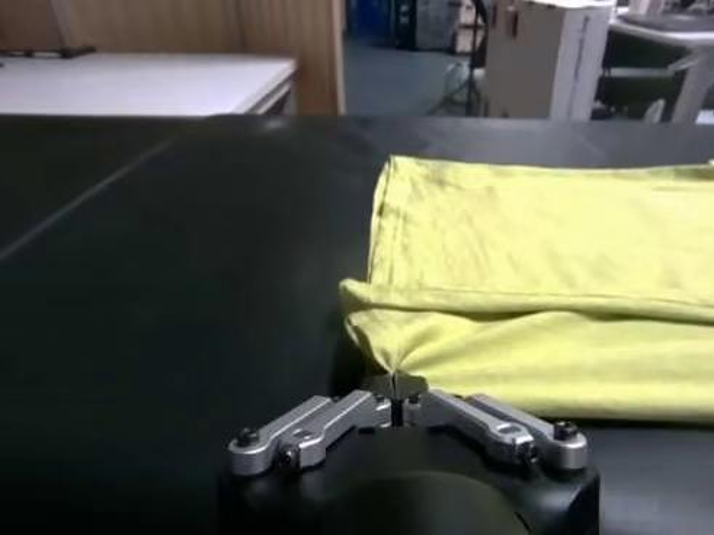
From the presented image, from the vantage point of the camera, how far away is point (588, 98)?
118.7 centimetres

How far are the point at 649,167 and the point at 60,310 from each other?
548 millimetres

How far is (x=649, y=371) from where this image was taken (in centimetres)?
25.4

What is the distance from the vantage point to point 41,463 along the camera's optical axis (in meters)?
0.217

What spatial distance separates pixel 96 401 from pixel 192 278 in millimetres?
114

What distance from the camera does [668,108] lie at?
7.043 feet

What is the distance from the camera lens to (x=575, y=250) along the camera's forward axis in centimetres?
34.3

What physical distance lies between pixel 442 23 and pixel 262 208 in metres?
5.660

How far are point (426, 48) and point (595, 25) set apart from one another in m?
4.910

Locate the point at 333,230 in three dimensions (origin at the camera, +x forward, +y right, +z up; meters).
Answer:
(0.398, -0.019, 0.031)

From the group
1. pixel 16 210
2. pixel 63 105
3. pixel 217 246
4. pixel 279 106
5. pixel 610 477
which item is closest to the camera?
pixel 610 477

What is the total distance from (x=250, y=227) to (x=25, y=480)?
238 millimetres

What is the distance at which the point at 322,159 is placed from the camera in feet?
1.756

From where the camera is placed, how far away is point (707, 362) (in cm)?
25.1

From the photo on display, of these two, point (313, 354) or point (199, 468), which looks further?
point (313, 354)

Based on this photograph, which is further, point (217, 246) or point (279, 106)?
point (279, 106)

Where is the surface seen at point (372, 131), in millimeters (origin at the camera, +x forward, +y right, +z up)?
(607, 21, 172)

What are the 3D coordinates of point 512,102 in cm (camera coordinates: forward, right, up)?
(149.3, 49.4, 52.2)

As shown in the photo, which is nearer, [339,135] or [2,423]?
[2,423]

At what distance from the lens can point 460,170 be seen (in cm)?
46.0

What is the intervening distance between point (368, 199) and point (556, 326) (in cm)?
22.3

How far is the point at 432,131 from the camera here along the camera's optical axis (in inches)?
23.72

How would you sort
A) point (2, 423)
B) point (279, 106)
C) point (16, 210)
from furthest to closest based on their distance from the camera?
point (279, 106)
point (16, 210)
point (2, 423)
